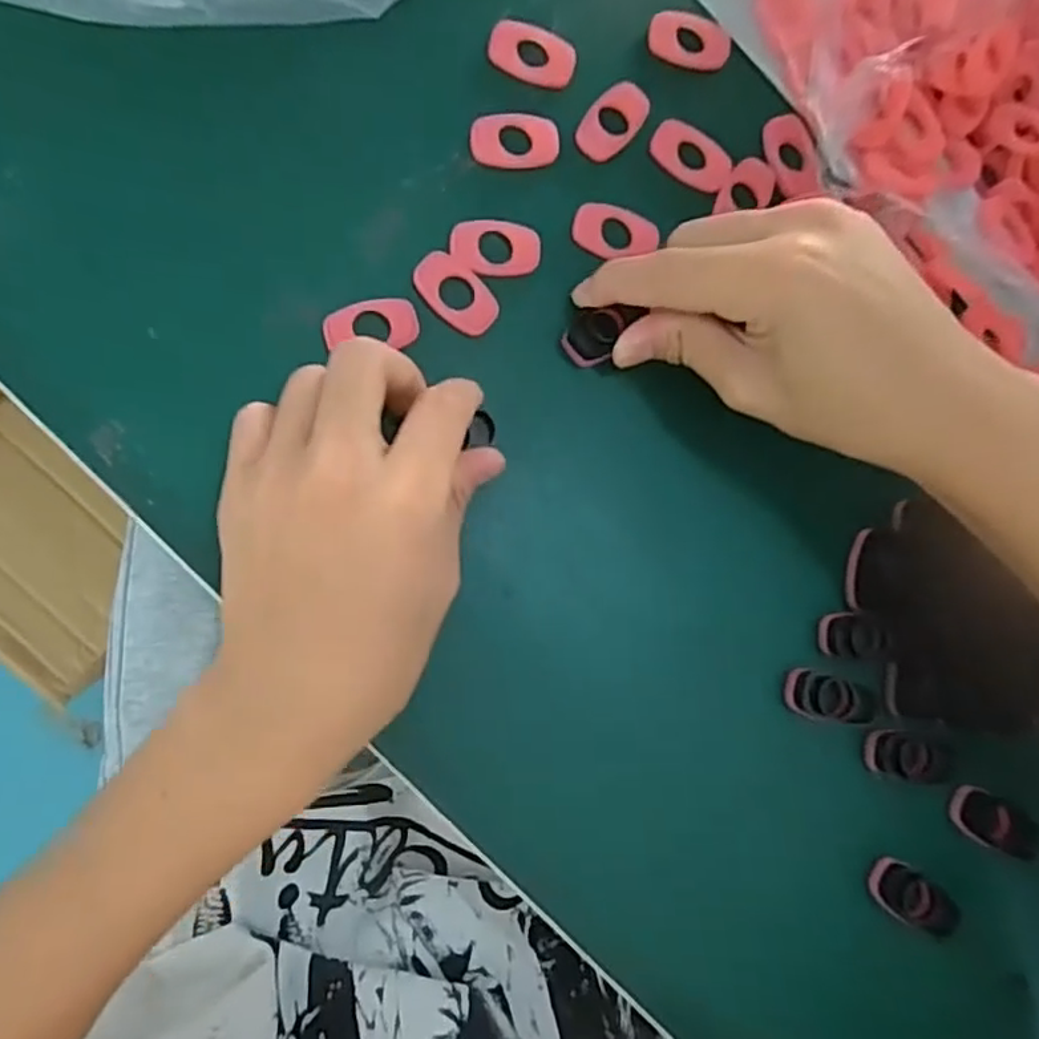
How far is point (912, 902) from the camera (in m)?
0.278
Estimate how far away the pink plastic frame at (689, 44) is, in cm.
29.4
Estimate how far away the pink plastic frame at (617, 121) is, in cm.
28.4
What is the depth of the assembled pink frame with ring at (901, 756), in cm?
28.6
